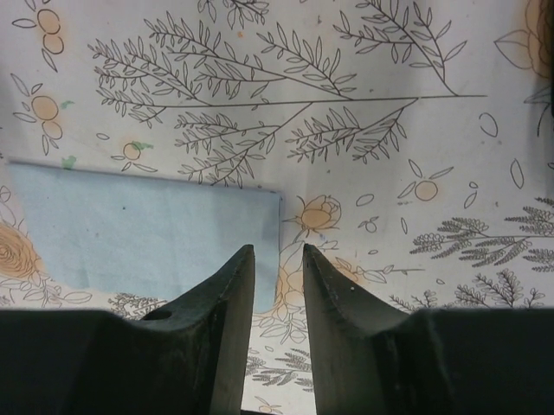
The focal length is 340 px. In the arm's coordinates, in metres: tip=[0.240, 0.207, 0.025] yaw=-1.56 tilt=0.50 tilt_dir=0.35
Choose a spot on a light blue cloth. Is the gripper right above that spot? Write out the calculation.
Light blue cloth: at (143, 237)
Going straight down, the gripper lands at: (282, 237)
Gap right in the image ~ -0.074 m
Gap up in the image ~ -0.004 m
Image right, in the arm's axes = (cos(yaw), sin(yaw)) = (cos(-1.56), sin(-1.56)) = (0.011, -1.000)
Image up, in the arm's axes = (-sin(yaw), cos(yaw)) = (1.000, 0.011)
Move = gap right * image right + gap up * image up = -0.074 * (0.011, -1.000) + (-0.004) * (1.000, 0.011) = (-0.005, 0.074) m
Goal = tip + move = (0.240, 0.207) + (-0.005, 0.074) = (0.235, 0.281) m
Distance to move = sqrt((-0.005)**2 + 0.074**2) = 0.074 m
Lined up (within 0.02 m)? 0.074 >= 0.02, so no
